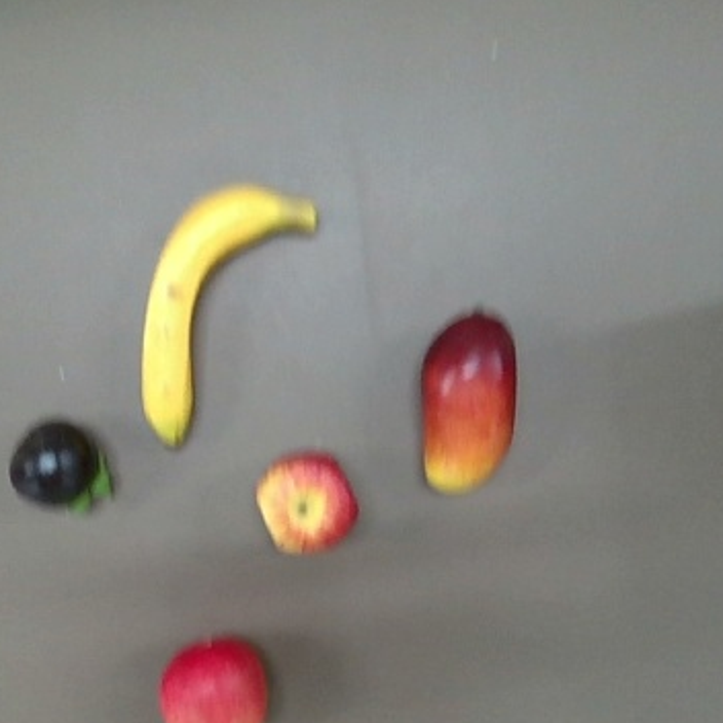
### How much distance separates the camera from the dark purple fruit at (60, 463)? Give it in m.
0.530 m

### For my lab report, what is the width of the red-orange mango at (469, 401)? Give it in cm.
6.2 cm

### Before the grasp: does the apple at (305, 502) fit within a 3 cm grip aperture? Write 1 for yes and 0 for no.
0

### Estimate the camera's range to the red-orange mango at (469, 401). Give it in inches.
20.2 in

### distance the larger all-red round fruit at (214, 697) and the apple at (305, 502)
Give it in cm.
14.8 cm

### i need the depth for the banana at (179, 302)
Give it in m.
0.530 m

